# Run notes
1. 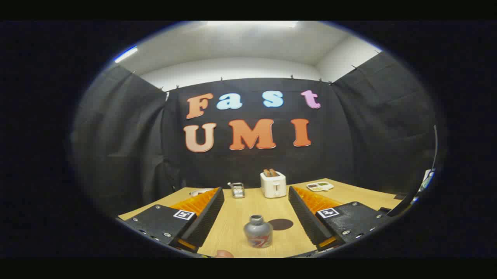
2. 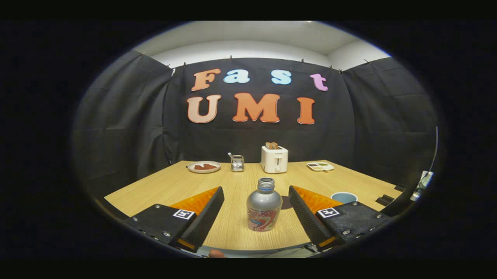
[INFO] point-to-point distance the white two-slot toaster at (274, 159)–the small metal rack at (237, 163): 21.1 cm.
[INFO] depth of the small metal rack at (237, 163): 70.9 cm.
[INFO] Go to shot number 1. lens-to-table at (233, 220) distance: 42.7 cm.
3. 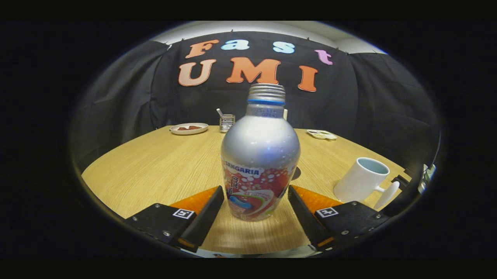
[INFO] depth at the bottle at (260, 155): 9.2 cm.
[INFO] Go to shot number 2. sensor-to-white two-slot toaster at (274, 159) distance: 64.7 cm.
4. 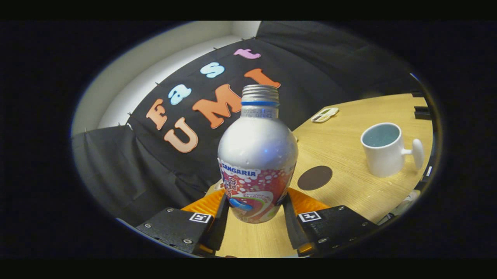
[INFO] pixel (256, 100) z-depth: 8.6 cm.
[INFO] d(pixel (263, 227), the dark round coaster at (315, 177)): 19.6 cm.
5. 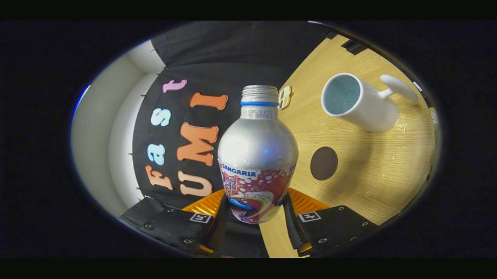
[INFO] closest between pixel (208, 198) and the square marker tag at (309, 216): The square marker tag at (309, 216).
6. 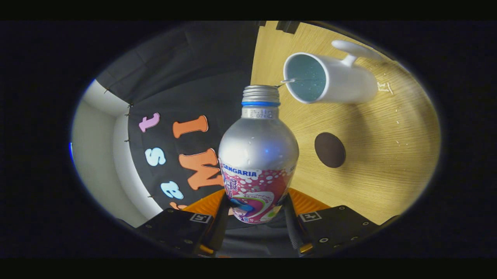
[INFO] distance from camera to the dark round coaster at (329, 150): 23.1 cm.
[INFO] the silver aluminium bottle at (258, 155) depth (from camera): 7.8 cm.
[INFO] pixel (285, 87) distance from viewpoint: 30.5 cm.
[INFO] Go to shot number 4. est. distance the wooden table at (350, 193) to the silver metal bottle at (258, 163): 22.7 cm.
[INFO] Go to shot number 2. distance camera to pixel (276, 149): 71.9 cm.
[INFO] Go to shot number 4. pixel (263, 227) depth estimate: 24.9 cm.
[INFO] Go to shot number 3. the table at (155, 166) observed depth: 26.7 cm.
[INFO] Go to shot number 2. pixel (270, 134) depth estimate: 96.7 cm.
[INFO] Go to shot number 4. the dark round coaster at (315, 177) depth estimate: 28.6 cm.
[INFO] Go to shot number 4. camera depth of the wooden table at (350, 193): 17.2 cm.
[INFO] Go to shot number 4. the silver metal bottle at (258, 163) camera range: 8.2 cm.
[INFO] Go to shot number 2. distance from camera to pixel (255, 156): 100.1 cm.
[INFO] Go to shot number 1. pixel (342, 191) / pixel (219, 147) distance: 96.0 cm.
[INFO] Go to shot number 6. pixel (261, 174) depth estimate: 8.1 cm.
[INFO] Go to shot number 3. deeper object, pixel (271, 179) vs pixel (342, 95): Pixel (342, 95).
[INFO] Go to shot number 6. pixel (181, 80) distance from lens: 67.1 cm.
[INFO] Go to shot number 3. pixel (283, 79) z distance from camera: 74.7 cm.
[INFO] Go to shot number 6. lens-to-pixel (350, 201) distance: 18.1 cm.
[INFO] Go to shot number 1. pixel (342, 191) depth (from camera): 53.5 cm.
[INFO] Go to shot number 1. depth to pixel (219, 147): 102.0 cm.
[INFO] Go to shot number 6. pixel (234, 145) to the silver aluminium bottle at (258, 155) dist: 1.7 cm.
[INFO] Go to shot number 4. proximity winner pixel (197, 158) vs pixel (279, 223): Pixel (279, 223).
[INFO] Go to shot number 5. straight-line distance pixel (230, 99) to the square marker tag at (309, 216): 86.7 cm.
